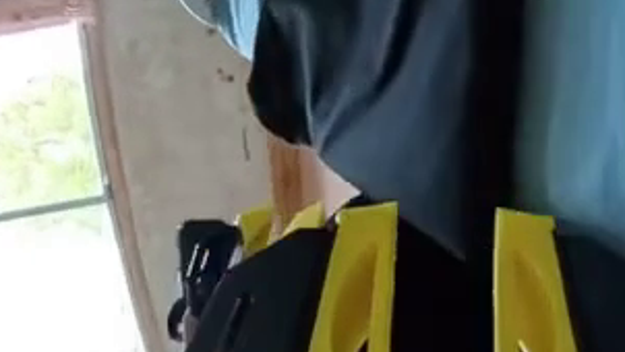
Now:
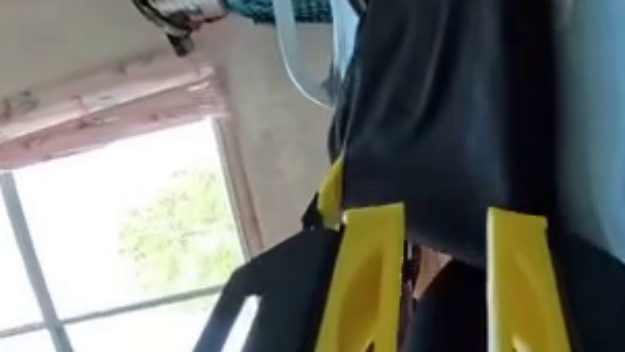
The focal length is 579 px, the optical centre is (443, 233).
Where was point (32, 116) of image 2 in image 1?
out of view
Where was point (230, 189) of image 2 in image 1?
[91, 98]
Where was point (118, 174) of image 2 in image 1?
out of view
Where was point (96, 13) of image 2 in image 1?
out of view
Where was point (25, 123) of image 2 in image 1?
out of view
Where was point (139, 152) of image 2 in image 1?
out of view
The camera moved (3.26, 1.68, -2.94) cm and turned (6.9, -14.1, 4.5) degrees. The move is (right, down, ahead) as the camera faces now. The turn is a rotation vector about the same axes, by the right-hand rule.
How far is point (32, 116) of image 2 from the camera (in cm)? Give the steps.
Same point in image 1: out of view, so can't triangulate
Estimated depth ≈ 303.7 cm
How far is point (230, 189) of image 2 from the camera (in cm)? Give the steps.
Same point in image 1: (91, 98)
Lens distortion: too large to triangulate
Estimated depth ≈ 359.6 cm
